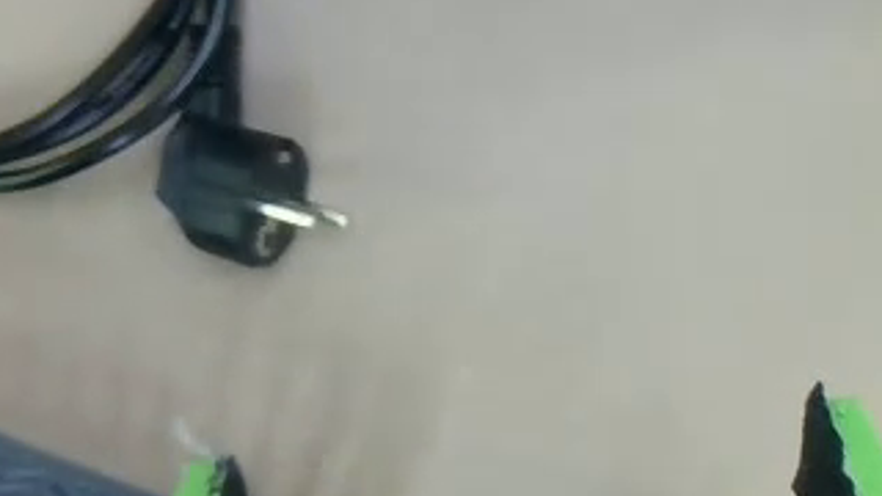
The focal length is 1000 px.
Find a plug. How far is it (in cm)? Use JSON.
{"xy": [241, 199], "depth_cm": 26.0}
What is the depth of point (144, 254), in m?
0.293
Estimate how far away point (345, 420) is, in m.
0.304
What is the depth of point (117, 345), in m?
0.298
